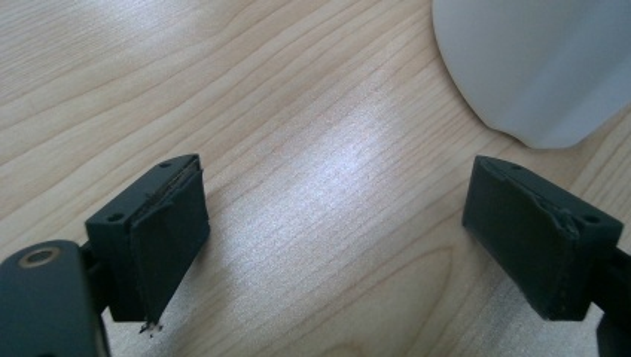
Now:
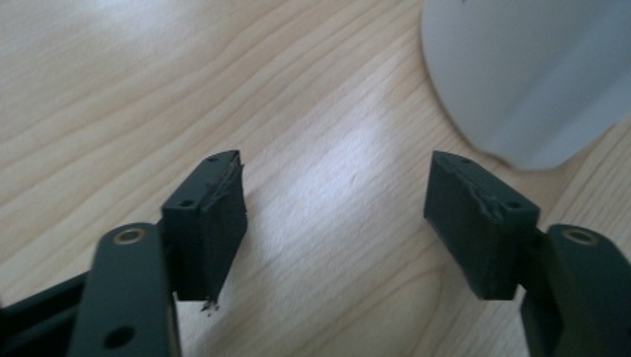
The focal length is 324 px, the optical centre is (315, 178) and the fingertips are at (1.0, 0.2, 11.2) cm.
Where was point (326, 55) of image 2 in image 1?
[334, 31]
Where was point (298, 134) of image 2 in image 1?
[298, 111]
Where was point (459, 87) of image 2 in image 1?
[472, 62]
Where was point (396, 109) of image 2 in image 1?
[405, 85]
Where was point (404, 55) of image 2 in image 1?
[414, 33]
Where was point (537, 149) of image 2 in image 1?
[551, 128]
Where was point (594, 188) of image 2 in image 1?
[613, 170]
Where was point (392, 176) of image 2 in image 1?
[397, 152]
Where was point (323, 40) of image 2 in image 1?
[332, 17]
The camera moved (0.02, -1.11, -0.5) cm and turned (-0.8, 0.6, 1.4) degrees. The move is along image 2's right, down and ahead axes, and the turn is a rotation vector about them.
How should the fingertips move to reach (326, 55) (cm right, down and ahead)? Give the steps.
Same point in image 1: (334, 31)
Lens distortion: small
With the camera's turn undone = (334, 31) rotated by (0.8, -0.6, -1.4) degrees = (327, 25)
Disparity in y = 25 − 55 = -30 px
Pixels from centre = 25 − 178 = -153 px
Depth = (focal length × move down − pixels from centre × move ahead) / disparity = (324 × (-1.11) − (-153) × (-0.5)) / (-30) = (-359.64 − 76.5) / (-30) = -436.14 / (-30) = 14.5 cm
Right of the camera = (x − centre x) × depth / focal length = (326 − 315) × 14.5 / 324 = 0.5 cm
Down from the camera = (y − centre y) × depth / focal length = (55 − 178) × 14.5 / 324 = -5.5 cm
Offset = (right, down, depth) − fingertips = (0.5, -5.5, 14.5) − (1.0, 0.2, 11.2) = (-0.5, -5.7, 3.3) cm
Would closing now pinch that exact spot? no
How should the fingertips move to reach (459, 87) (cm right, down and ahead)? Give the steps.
Same point in image 1: (472, 62)
Lens distortion: small
With the camera's turn undone = (472, 62) rotated by (0.8, -0.6, -1.4) degrees = (466, 54)
Disparity in y = 54 − 87 = -33 px
Pixels from centre = 54 − 178 = -124 px
Depth = (focal length × move down − pixels from centre × move ahead) / disparity = (324 × (-1.11) − (-124) × (-0.5)) / (-33) = (-359.64 − 62) / (-33) = -421.64 / (-33) = 12.8 cm
Right of the camera = (x − centre x) × depth / focal length = (459 − 315) × 12.8 / 324 = 5.7 cm
Down from the camera = (y − centre y) × depth / focal length = (87 − 178) × 12.8 / 324 = -3.6 cm
Offset = (right, down, depth) − fingertips = (5.7, -3.6, 12.8) − (1.0, 0.2, 11.2) = (4.7, -3.8, 1.6) cm
Would closing now pinch that exact spot? no
